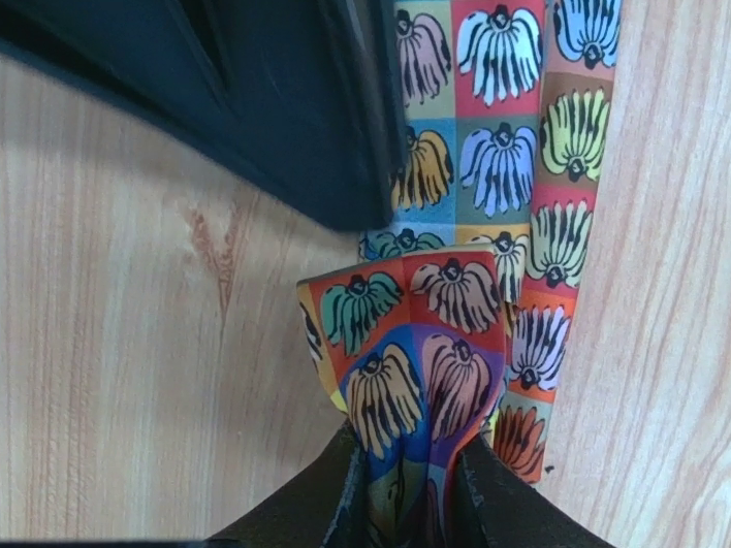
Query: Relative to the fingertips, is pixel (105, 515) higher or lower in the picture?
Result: Pixel (105, 515) is lower in the picture.
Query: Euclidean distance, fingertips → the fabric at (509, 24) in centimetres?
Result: Distance from the fingertips to the fabric at (509, 24): 8.6 cm.
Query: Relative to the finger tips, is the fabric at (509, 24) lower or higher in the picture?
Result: The fabric at (509, 24) is higher in the picture.
